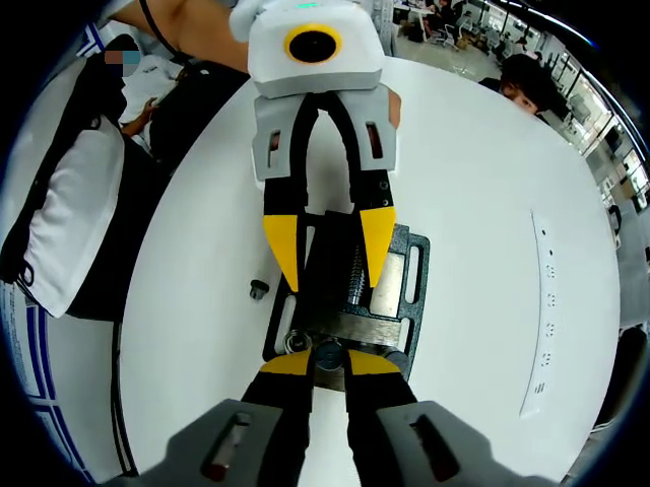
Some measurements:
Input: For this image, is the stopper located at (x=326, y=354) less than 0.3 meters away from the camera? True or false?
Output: True.
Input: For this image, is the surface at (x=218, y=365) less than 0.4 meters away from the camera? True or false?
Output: True.
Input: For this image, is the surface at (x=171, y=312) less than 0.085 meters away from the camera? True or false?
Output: False.
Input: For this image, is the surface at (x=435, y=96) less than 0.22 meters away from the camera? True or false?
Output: False.
